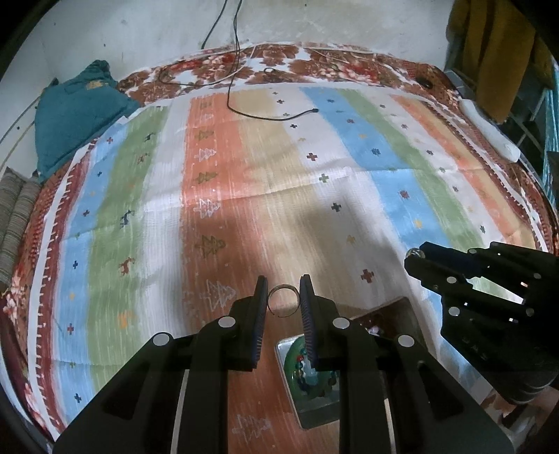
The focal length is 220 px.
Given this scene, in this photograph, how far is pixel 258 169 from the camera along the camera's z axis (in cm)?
34.7

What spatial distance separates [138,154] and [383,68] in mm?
967

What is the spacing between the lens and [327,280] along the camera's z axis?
0.846 ft

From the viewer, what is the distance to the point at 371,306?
24.2cm

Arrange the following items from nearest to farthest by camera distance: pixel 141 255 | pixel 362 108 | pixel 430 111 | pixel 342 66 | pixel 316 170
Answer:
1. pixel 141 255
2. pixel 316 170
3. pixel 362 108
4. pixel 430 111
5. pixel 342 66

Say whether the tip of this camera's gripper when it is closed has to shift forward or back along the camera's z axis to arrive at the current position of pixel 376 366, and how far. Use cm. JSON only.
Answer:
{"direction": "back", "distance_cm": 7.7}

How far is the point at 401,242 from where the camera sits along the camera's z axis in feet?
0.94

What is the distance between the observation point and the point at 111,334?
0.19m

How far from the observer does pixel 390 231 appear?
0.971 ft

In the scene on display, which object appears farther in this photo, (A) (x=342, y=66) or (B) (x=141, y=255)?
(A) (x=342, y=66)

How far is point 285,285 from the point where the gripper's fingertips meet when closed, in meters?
0.12

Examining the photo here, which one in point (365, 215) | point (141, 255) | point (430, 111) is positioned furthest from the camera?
point (430, 111)

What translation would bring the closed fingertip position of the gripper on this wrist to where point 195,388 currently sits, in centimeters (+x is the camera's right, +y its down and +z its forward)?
(-2.4, 0.8, -8.8)

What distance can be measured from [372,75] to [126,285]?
3.251 feet

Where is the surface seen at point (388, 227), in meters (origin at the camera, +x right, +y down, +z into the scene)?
(0.161, -0.005, 0.300)

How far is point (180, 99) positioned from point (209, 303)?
0.56 m

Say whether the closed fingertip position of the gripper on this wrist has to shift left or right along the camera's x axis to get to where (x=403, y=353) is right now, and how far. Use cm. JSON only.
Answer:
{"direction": "right", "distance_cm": 4.2}

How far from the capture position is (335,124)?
0.43m

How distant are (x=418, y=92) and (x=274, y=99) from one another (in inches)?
27.06

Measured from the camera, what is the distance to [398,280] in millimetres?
255

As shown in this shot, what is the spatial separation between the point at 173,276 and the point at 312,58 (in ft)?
2.84

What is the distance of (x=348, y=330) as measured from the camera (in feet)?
0.24

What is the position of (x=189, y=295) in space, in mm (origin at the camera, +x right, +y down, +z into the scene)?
(-111, 78, 230)

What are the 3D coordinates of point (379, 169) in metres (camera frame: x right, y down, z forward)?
(0.179, -0.113, 0.360)

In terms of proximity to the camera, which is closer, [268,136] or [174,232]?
[174,232]

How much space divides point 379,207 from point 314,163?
13.3cm

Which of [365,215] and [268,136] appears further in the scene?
[268,136]
